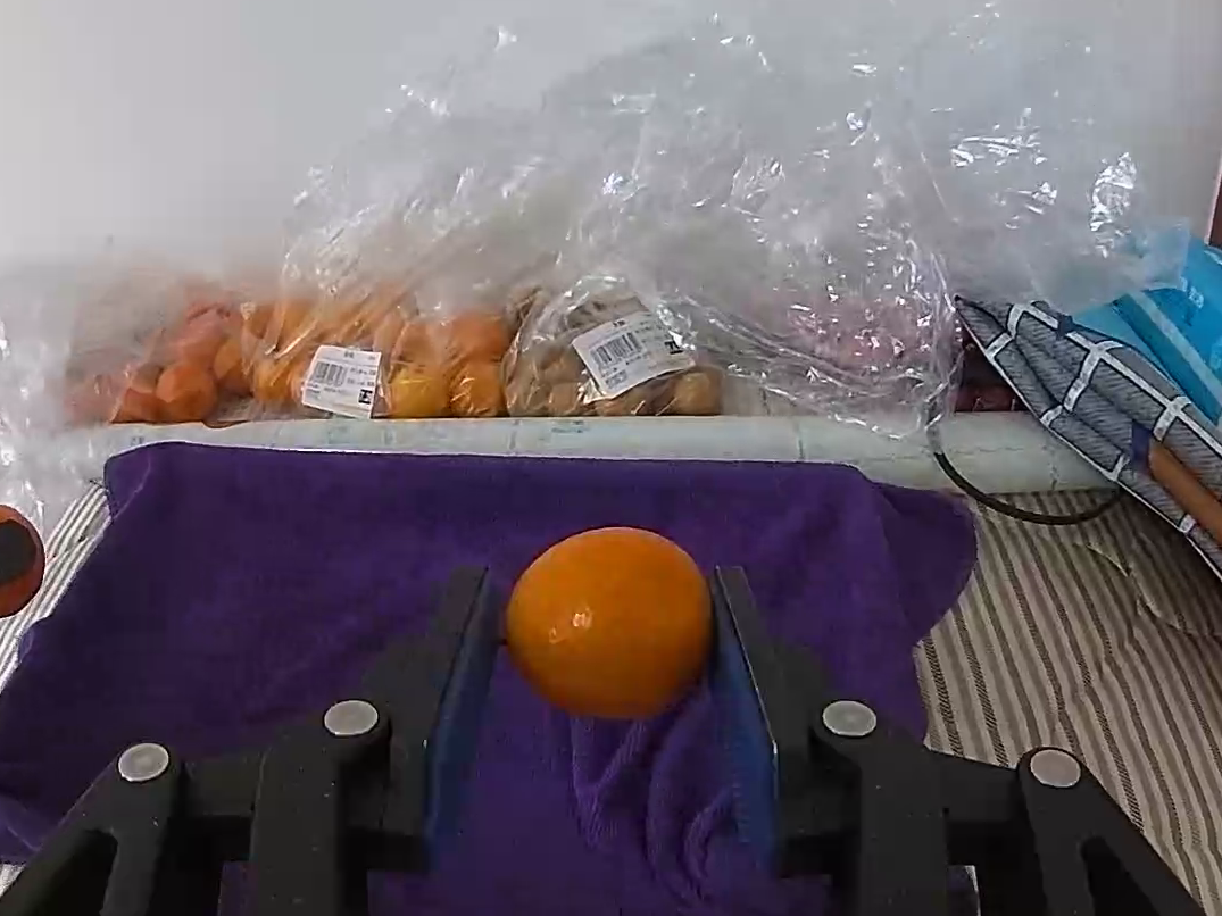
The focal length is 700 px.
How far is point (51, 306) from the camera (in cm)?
30.1
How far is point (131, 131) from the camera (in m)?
0.382
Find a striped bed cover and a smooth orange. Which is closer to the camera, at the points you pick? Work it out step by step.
Striped bed cover: pixel (1094, 638), depth ≈ 21.8 cm
Smooth orange: pixel (607, 627), depth ≈ 9.9 cm
Comparison: 9.9 < 21.8
Closer to the camera: smooth orange
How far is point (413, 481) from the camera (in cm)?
28.9
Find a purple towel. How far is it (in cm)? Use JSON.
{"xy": [595, 915], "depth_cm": 16.4}
